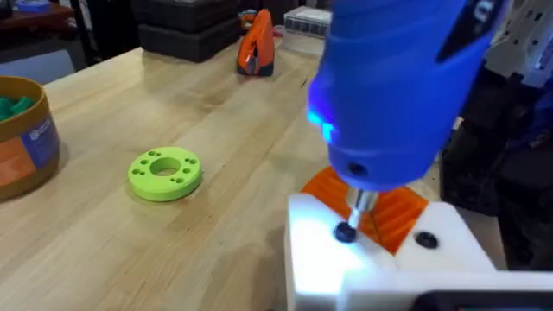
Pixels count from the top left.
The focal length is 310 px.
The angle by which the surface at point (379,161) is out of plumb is 9 deg.
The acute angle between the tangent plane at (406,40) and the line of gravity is 12 deg.
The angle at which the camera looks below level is 37 deg.
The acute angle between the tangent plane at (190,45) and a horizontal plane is 86 deg.
